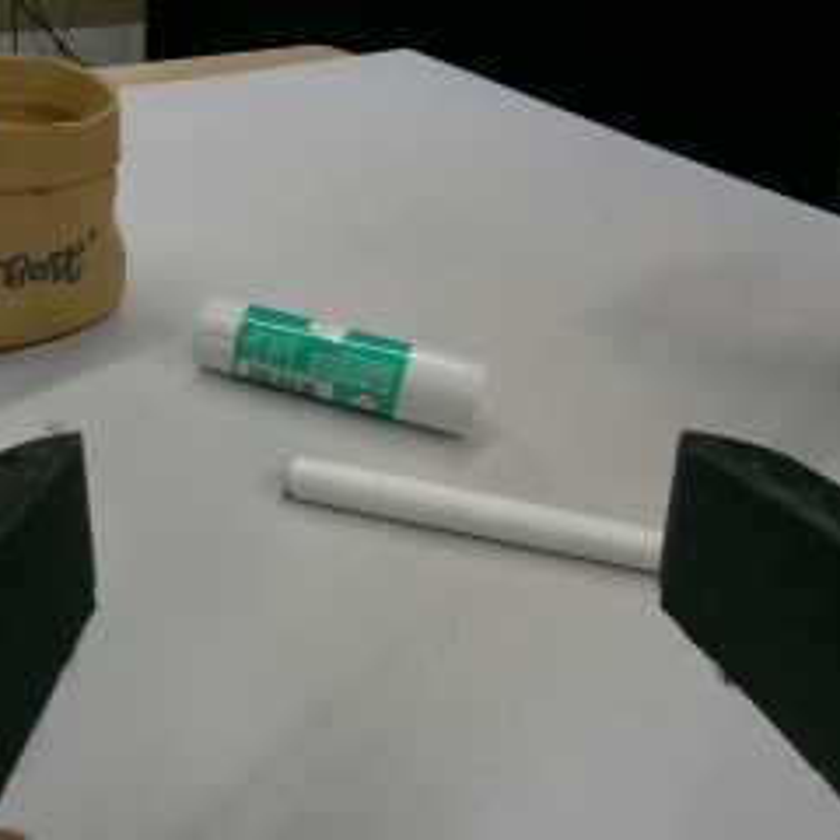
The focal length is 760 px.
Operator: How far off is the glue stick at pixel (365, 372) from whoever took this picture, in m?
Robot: 0.248 meters
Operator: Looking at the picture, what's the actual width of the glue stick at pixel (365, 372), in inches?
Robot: 0.9 inches
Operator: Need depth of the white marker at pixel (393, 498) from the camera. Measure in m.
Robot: 0.225 meters
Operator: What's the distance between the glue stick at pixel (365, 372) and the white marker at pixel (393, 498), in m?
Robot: 0.046 meters
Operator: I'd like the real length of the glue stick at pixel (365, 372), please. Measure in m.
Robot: 0.096 meters
